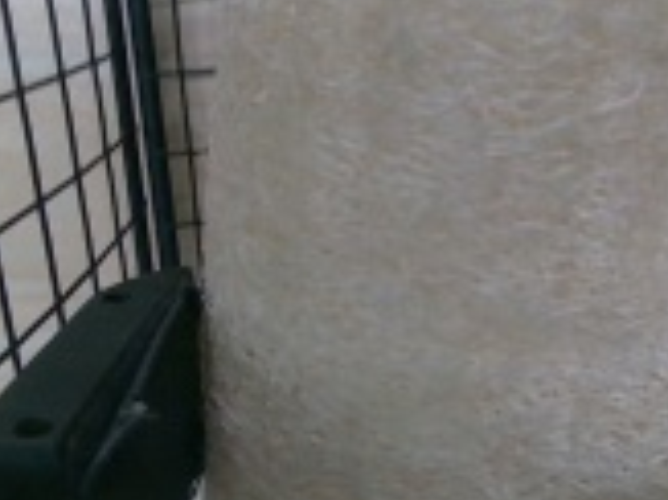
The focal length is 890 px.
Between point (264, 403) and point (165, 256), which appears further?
point (165, 256)

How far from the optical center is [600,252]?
2.87 inches

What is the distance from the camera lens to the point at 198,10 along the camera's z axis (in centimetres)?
15.0

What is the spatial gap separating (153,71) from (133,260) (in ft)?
0.12

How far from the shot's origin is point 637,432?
7.6 cm

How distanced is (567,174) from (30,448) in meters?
0.05

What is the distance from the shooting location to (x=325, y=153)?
7.5cm

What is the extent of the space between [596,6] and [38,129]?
0.12m

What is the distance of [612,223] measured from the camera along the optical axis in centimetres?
7.2

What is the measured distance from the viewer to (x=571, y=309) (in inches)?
2.90

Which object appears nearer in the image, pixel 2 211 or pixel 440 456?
pixel 440 456

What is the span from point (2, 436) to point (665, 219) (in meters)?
0.06

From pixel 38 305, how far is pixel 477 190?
0.385ft

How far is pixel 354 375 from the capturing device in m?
0.08

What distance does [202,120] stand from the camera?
155mm

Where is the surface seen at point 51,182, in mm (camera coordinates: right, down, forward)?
(-50, -12, 161)

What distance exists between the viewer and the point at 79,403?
70mm

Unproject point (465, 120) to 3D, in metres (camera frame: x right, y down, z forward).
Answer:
(0.011, -0.010, 0.071)

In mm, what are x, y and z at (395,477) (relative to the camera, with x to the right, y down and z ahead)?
(6, 20, 79)

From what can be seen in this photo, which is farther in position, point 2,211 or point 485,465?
point 2,211

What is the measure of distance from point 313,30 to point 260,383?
0.106ft
